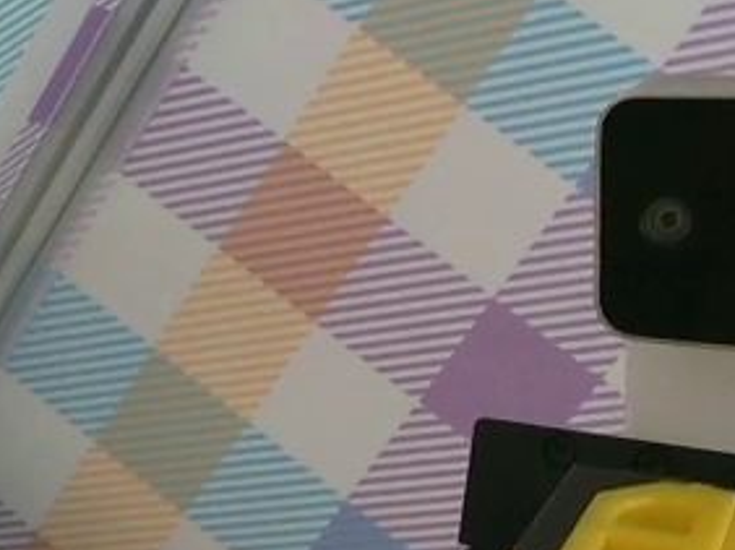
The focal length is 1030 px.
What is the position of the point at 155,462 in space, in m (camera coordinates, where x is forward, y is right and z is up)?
(0.747, -0.154, -0.137)

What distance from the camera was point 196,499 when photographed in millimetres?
740

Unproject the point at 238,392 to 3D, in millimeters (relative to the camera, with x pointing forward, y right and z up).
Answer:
(725, -90, -83)

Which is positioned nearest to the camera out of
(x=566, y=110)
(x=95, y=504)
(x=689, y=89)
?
(x=689, y=89)

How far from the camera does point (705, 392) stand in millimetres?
177

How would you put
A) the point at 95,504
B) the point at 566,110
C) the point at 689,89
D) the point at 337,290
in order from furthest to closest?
the point at 95,504 → the point at 337,290 → the point at 566,110 → the point at 689,89

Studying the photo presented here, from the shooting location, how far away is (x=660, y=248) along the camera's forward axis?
169mm

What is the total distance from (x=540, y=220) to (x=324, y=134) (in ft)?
0.510

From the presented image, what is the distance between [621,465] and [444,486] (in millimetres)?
531

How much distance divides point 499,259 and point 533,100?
103 mm

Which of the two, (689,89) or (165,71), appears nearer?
(689,89)

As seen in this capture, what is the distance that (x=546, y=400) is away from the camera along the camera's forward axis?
663 millimetres

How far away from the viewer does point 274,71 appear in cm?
70.1

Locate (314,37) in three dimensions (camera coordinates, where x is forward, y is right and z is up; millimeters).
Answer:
(692, -34, 155)

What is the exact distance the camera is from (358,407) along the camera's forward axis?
2.300ft

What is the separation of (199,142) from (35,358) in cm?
20.6

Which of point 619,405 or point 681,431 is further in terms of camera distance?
point 619,405

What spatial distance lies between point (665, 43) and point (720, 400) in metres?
0.495

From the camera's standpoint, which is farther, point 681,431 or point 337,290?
point 337,290

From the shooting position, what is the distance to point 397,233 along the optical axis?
0.685 metres

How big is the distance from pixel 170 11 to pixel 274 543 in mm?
369

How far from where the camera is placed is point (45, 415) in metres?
0.769

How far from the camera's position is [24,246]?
73.4cm
